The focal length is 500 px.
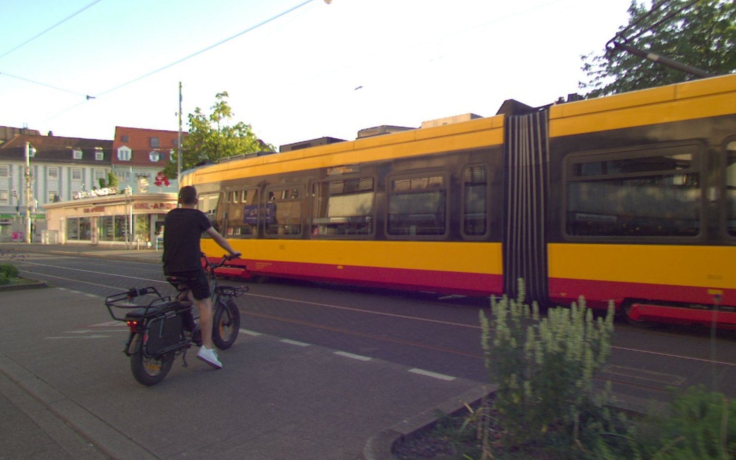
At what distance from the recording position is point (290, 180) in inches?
464

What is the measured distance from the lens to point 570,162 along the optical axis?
24.5 ft

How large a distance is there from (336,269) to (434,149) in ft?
11.1

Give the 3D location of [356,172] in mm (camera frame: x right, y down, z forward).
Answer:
(-223, -1142, 10356)

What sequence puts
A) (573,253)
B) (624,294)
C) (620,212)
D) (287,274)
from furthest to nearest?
(287,274) > (620,212) > (573,253) > (624,294)

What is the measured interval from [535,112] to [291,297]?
593cm

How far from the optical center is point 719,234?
234 inches

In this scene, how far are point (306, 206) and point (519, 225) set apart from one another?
6.15 m

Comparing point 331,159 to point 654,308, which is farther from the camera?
point 331,159

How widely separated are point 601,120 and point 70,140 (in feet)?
291

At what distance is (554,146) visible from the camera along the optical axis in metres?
7.62

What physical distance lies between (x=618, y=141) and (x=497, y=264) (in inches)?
102

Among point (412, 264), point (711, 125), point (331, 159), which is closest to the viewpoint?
point (711, 125)

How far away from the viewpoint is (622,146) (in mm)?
6726

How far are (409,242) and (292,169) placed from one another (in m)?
4.10

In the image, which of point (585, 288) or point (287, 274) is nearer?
point (585, 288)

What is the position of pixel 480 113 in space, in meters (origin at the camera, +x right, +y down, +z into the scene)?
(1.93, -1.93, 8.43)

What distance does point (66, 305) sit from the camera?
9.64 meters

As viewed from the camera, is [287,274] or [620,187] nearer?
[620,187]

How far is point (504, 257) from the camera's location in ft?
26.4

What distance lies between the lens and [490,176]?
8.32 metres

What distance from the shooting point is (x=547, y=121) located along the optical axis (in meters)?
7.66

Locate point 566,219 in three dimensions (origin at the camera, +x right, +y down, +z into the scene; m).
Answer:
(2.98, -0.15, 7.39)
